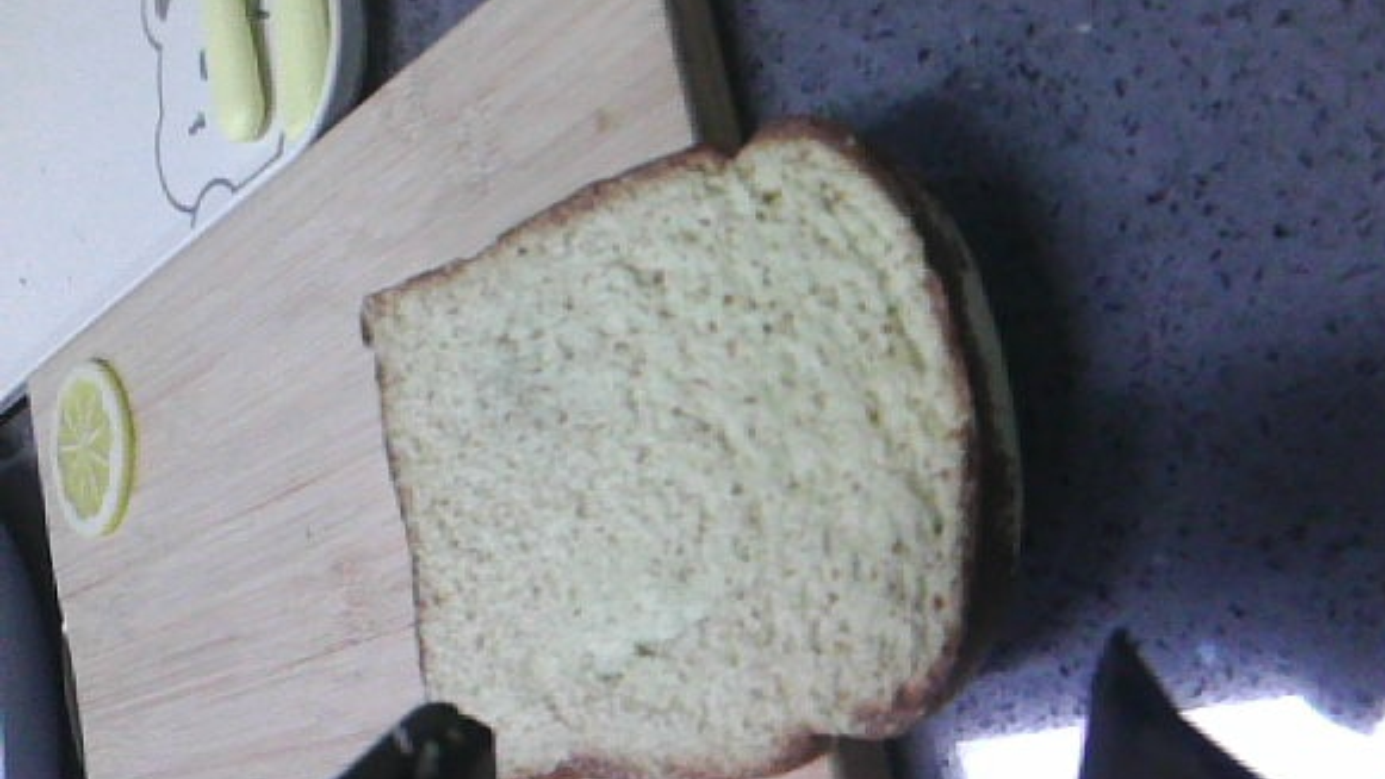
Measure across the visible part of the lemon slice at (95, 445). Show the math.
Real size ≈ 5.9 cm
Opposite edges: (95, 360), (95, 537)
Size in pixels = 537 − 360 = 177 px
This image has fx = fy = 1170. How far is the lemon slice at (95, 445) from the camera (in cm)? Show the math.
Depth = focal length × real size / size in pixels = 1170 × 5.9 / 177 = 39.0 cm
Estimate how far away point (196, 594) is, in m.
0.358
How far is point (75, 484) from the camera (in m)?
0.402
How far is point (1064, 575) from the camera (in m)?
0.200
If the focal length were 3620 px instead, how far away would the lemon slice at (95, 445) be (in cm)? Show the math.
Depth = focal length × real size / size in pixels = 3620 × 5.9 / 177 = 120.7 cm
